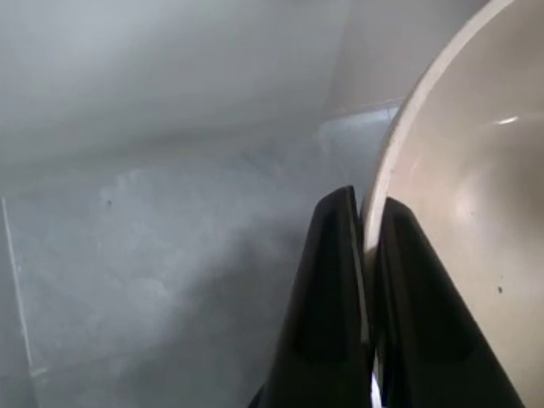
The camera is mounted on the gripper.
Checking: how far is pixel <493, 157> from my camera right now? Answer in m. 0.155 metres
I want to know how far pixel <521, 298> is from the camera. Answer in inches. 6.2 inches
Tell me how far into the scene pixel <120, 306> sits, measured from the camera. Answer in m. 0.689 metres
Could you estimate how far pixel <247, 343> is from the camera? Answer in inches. 27.0 inches
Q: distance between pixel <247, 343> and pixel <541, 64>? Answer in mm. 604 millimetres
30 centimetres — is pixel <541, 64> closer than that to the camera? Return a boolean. true
